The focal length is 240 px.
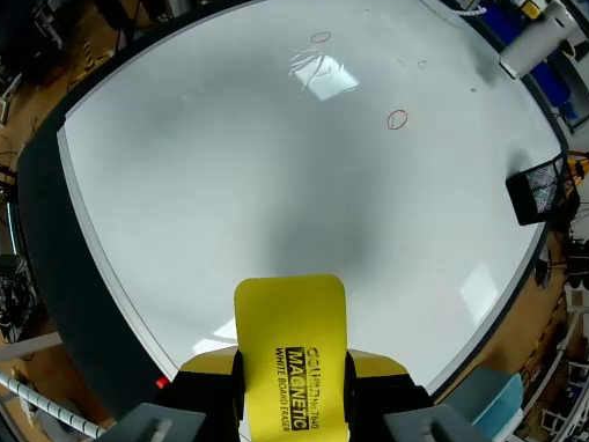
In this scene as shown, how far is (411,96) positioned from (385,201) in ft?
0.518

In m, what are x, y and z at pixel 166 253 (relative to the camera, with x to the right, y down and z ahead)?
(-0.117, 0.028, 0.199)

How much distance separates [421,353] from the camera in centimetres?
20.0

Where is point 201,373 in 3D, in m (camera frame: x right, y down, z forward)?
(-0.034, 0.055, 0.072)

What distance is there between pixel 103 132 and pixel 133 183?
10.1 centimetres

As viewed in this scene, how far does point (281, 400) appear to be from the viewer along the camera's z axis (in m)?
0.081

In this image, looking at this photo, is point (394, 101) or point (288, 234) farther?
point (394, 101)

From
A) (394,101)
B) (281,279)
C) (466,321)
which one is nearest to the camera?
(281,279)

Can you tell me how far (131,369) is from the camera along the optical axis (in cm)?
17.2

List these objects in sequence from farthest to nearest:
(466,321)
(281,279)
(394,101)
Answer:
(394,101)
(466,321)
(281,279)

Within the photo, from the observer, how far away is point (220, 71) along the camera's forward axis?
242mm

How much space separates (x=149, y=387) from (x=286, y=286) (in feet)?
0.693

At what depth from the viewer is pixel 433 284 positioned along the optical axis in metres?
0.215

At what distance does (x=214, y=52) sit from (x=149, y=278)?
27.8 centimetres

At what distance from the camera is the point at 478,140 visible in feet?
0.848

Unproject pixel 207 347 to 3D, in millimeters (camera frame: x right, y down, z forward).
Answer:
(-78, 111, 186)

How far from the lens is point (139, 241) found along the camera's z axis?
199 mm

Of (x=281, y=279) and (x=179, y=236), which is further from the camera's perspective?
(x=179, y=236)

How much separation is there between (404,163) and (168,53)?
13.20 inches

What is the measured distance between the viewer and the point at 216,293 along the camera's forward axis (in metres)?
0.197

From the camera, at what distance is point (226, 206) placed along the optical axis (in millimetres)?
212

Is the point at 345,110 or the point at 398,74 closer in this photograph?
the point at 345,110

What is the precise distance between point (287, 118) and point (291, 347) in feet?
0.697
